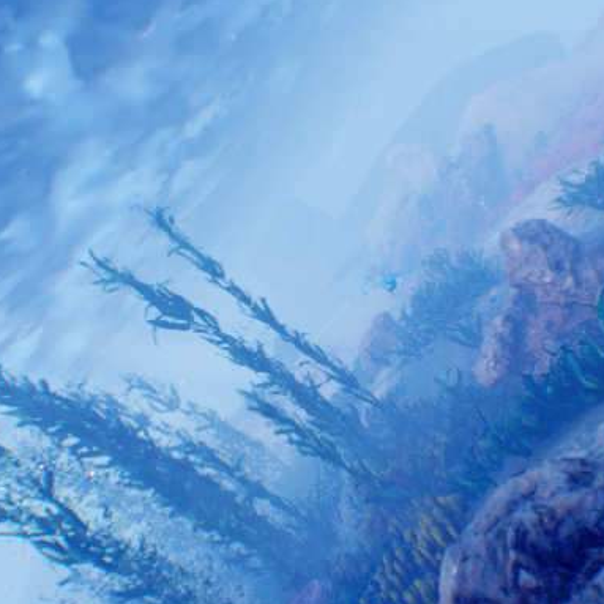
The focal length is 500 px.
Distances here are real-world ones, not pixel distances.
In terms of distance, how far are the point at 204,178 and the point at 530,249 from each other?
2288cm

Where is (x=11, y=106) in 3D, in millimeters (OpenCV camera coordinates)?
(-6797, -4587, 13688)

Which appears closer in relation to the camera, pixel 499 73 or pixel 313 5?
pixel 313 5

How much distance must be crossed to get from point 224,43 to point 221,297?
4818cm

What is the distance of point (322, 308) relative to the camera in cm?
4452

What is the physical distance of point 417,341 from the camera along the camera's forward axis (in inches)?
592

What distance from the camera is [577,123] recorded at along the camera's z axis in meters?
20.1

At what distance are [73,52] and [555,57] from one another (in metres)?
31.2

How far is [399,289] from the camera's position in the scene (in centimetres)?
2426

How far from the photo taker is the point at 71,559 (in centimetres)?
760

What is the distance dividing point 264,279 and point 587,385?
45004 mm

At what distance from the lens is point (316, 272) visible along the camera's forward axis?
44.7 metres

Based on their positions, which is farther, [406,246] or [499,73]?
[499,73]

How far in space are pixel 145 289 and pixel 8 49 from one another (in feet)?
20.1

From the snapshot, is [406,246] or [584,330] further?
[406,246]

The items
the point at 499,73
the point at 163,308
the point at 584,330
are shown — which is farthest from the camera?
the point at 499,73

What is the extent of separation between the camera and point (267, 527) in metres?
10.8

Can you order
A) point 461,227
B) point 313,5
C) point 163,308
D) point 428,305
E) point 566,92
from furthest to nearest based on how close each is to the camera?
point 313,5
point 566,92
point 461,227
point 428,305
point 163,308

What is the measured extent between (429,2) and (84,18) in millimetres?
46146

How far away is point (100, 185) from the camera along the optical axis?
65.7 ft

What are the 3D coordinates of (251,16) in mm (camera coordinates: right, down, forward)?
(-1729, -10873, 20972)

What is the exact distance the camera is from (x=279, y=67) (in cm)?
2744

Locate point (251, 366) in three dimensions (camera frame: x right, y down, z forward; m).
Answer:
(-1.00, 1.42, 10.91)
